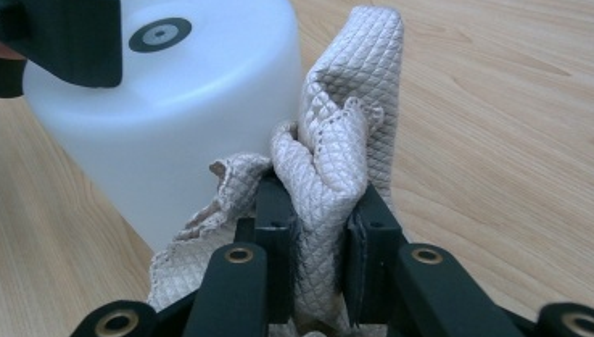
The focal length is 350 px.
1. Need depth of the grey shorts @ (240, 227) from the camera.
Not in frame
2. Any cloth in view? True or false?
True
